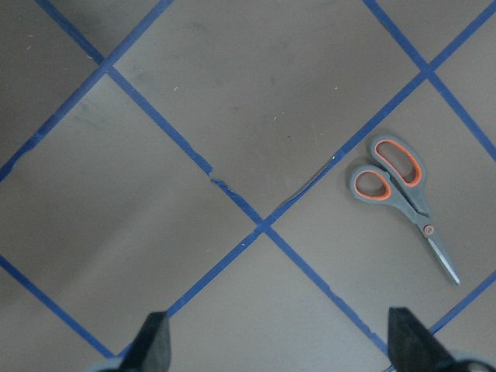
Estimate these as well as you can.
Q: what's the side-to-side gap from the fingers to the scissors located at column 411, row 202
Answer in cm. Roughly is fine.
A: 16 centimeters to the right
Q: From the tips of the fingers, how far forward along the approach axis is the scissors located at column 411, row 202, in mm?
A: 240 millimeters
